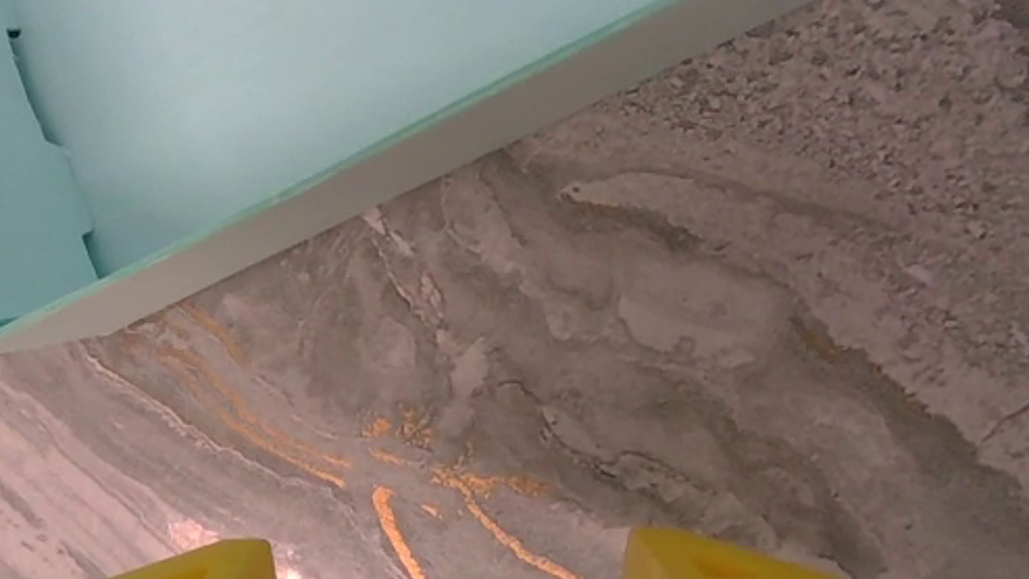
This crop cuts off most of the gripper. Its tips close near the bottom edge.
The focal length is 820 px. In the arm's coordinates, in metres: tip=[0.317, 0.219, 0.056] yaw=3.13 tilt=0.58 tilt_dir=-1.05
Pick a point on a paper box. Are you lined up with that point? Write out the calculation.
Paper box: at (134, 21)
Where the gripper would land: (528, 492)
Error right in the picture: about -0.074 m
Error up in the picture: about 0.085 m
Picture right, in the arm's axes = (cos(yaw), sin(yaw)) = (cos(3.13), sin(3.13)) = (-1.000, 0.012)
Picture up, in the arm's axes = (-sin(yaw), cos(yaw)) = (-0.012, -1.000)
Move = error right * picture right + error up * picture up = -0.074 * (-1.000, 0.012) + 0.085 * (-0.012, -1.000) = (0.073, -0.086) m
Target = tip + move = (0.317, 0.219) + (0.073, -0.086) = (0.390, 0.133) m
Distance to move = sqrt(0.073^2 + (-0.086)^2) = 0.113 m
Lined up (within 0.02 m)? 0.113 >= 0.02, so no
